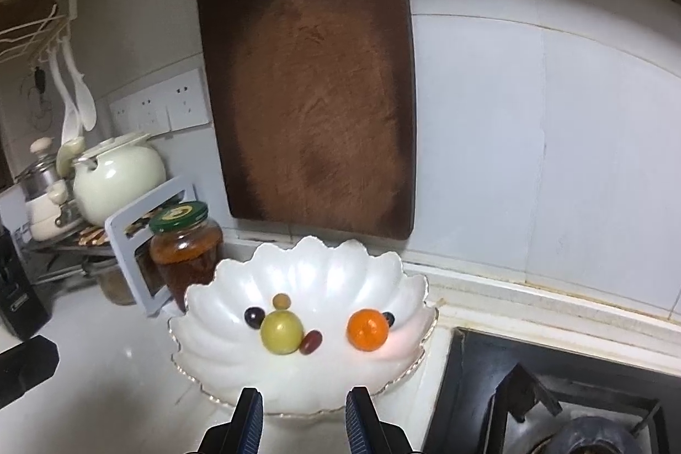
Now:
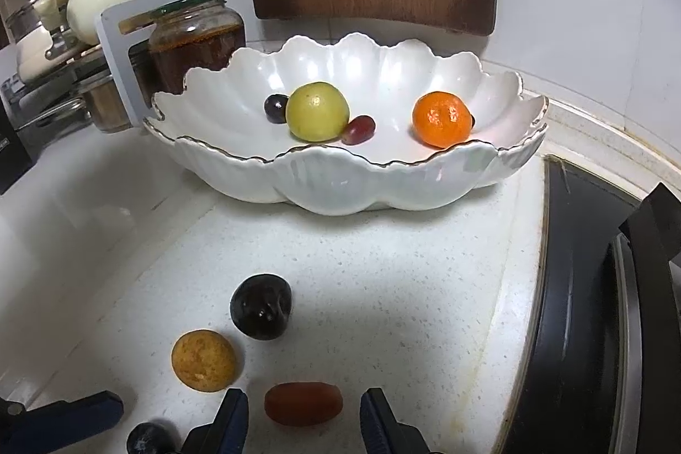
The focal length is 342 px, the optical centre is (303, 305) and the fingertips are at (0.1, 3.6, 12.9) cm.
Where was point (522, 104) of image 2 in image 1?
[424, 311]
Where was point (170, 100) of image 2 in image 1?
[179, 325]
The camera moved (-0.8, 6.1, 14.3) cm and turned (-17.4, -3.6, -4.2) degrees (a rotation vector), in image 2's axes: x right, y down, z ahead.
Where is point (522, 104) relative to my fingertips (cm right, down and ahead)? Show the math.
Same point in image 1: (424, 311)
Lens distortion: too large to triangulate
Depth: about 17.5 cm
Right of the camera: about 15.7 cm
Down from the camera: about -14.4 cm
From the fingertips = (right, down, depth) - fingertips = (15.7, -14.4, 17.5) - (0.1, 3.6, 12.9) = (15.6, -18.0, 4.6) cm
Between the fingers? no
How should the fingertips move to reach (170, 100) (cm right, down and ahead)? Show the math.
Same point in image 1: (179, 325)
Lens distortion: too large to triangulate
Depth: about 21.4 cm
Right of the camera: about -10.3 cm
Down from the camera: about -15.8 cm
From the fingertips = (right, down, depth) - fingertips = (-10.3, -15.8, 21.4) - (0.1, 3.6, 12.9) = (-10.4, -19.4, 8.5) cm
Between the fingers? no
